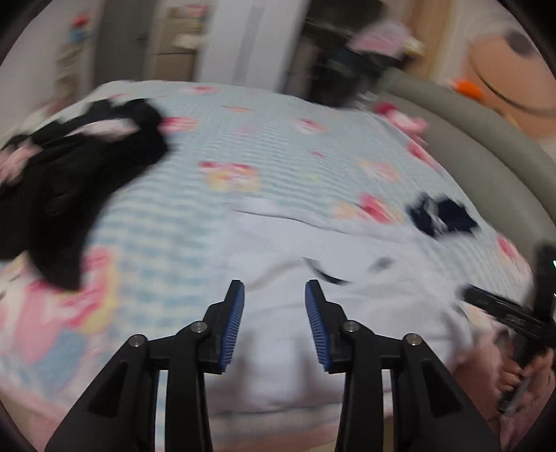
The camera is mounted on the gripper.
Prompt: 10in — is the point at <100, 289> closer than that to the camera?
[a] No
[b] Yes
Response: b

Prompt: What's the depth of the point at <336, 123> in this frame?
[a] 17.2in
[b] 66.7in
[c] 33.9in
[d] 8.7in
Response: c

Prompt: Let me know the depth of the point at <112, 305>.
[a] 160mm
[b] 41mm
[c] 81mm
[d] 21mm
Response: a

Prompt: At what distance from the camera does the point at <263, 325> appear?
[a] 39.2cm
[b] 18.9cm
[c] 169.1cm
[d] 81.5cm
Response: b

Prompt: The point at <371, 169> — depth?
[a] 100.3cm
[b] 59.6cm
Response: b

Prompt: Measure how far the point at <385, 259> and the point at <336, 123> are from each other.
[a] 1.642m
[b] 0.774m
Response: b

